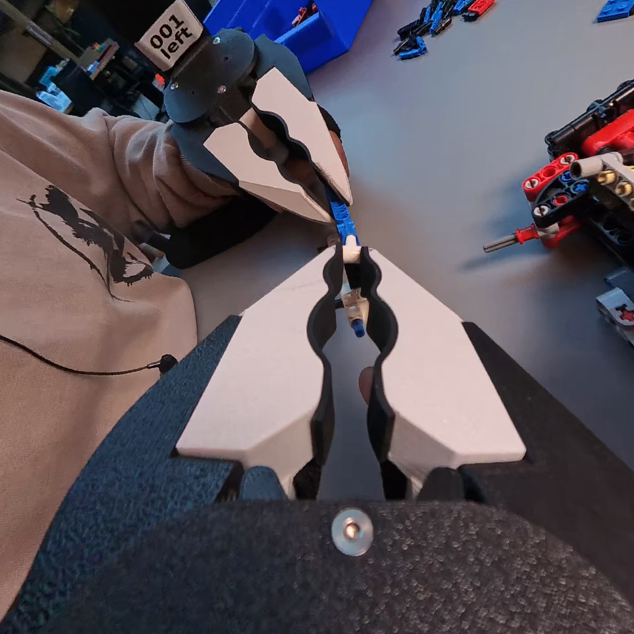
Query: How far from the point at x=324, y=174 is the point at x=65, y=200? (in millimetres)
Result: 250 mm or so.
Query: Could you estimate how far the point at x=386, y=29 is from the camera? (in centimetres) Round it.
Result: I'd say 34 cm.
